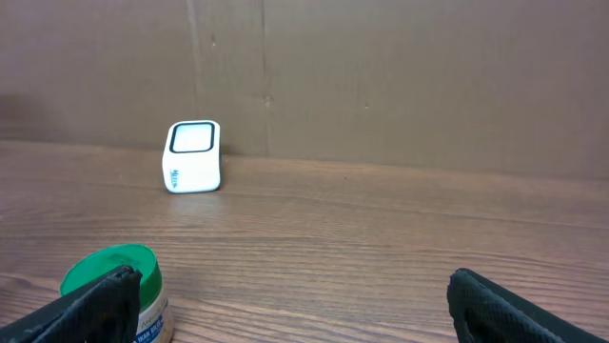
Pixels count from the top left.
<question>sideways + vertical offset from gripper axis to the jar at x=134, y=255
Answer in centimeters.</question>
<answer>Left by 14.0cm and down by 10.0cm.</answer>
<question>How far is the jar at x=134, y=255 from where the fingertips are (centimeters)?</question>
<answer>21.6cm.</answer>
